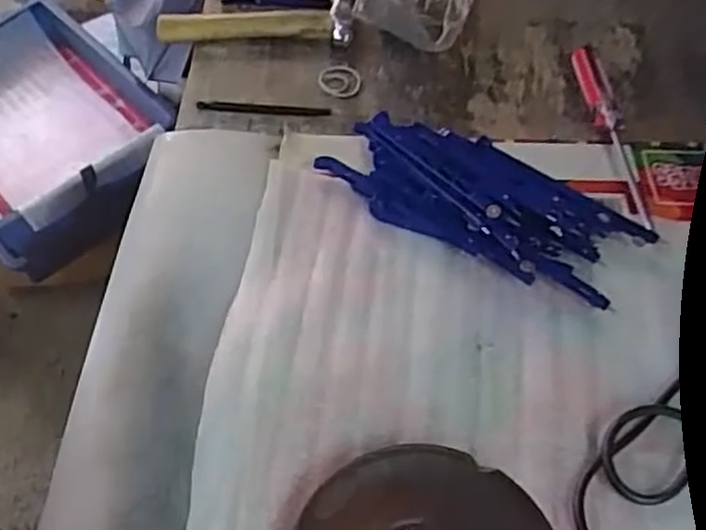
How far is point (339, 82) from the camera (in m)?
0.537
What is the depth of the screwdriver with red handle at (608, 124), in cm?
48.7
